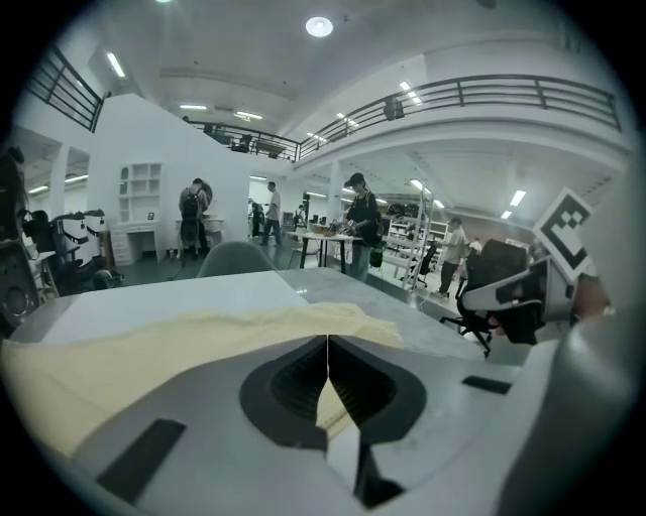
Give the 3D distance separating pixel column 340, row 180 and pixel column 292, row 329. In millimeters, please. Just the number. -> 3632
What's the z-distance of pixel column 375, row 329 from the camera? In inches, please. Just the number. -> 10.9
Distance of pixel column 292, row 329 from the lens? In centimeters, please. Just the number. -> 27.3
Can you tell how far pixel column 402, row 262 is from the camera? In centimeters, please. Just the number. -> 259.5
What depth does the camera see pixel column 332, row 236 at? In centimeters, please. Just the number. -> 174.2
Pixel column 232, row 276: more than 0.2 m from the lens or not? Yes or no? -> Yes
